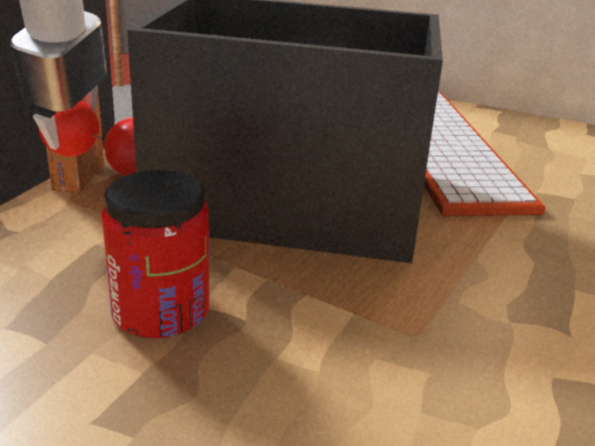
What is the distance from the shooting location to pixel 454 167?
90.3cm

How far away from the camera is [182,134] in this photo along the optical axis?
2.268ft

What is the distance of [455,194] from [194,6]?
39.0 centimetres

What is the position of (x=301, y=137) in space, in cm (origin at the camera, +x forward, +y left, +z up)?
(67.1, -0.4, 8.5)

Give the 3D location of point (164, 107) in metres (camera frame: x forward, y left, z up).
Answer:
(0.680, 0.133, 0.116)

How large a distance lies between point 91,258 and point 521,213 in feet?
1.644

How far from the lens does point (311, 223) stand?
2.350ft

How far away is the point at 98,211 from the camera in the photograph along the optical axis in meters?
0.784

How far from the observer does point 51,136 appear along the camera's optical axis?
0.658 meters

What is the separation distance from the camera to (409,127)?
2.124 ft

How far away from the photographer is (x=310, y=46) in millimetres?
628

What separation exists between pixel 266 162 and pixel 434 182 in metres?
0.269

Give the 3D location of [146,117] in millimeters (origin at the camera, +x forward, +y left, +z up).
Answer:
(689, 153, 107)

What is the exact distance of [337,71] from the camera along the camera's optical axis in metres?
0.633

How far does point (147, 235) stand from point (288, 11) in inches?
15.17

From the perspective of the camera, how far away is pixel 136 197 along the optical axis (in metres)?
0.554
